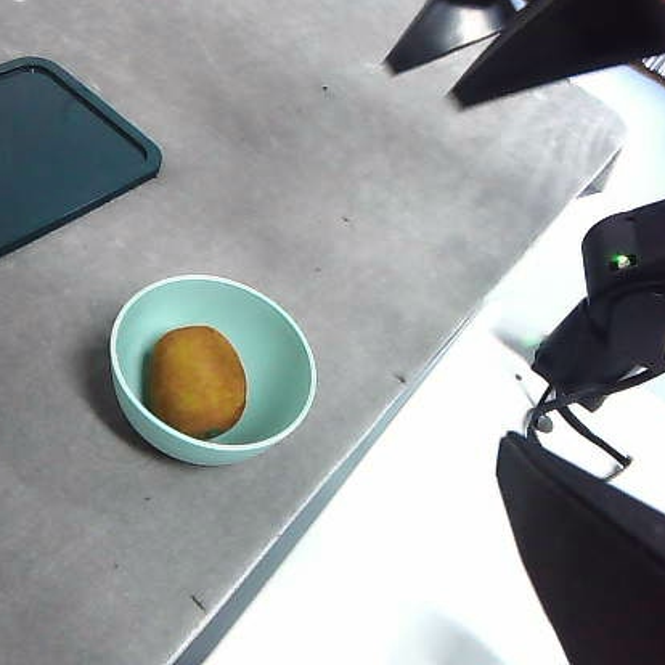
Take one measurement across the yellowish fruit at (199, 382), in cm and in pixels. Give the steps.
Actual size ≈ 5.8 cm
Edge pixels: (146, 382), (246, 382)
Size in pixels = 246 - 146 = 100 px
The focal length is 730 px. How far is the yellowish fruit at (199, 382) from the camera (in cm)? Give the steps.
Distance = focal length × actual size / size in pixels = 730 × 5.8 / 100 = 42.3 cm
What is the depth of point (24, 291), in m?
0.475
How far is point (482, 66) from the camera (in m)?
0.327
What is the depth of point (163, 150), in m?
0.615
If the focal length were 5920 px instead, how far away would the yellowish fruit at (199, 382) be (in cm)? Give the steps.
Distance = focal length × actual size / size in pixels = 5920 × 5.8 / 100 = 343.4 cm
